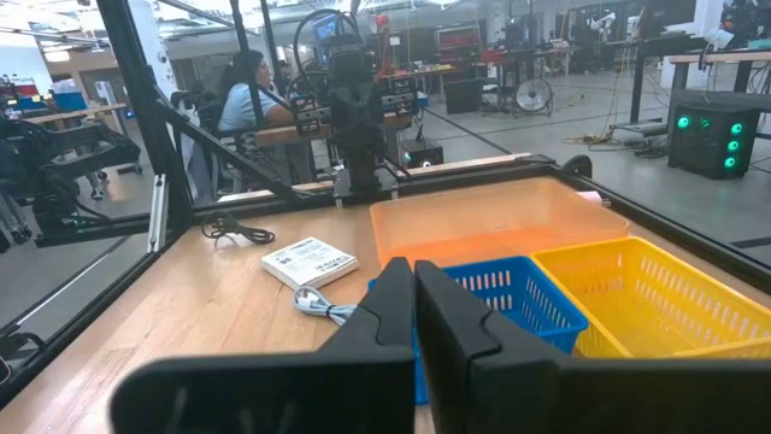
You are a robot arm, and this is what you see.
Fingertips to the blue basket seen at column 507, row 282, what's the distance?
29.0 centimetres
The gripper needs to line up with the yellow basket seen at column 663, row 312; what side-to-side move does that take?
Right by 23.2 centimetres
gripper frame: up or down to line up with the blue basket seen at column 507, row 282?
Down
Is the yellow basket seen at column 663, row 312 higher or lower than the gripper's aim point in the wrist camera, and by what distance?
Down by 14.1 centimetres
